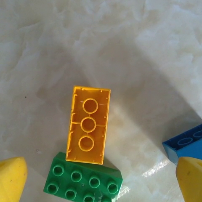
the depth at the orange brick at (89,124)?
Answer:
14.4 cm
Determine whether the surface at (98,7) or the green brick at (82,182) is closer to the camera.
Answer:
the green brick at (82,182)
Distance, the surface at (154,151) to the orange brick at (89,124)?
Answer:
7.2 cm
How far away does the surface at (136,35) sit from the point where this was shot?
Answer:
16.6 cm
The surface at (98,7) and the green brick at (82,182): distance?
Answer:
16.7 cm
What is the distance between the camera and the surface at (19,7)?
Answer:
16.7 cm
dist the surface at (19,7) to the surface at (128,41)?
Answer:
11.6 cm
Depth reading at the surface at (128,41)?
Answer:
16.6 cm
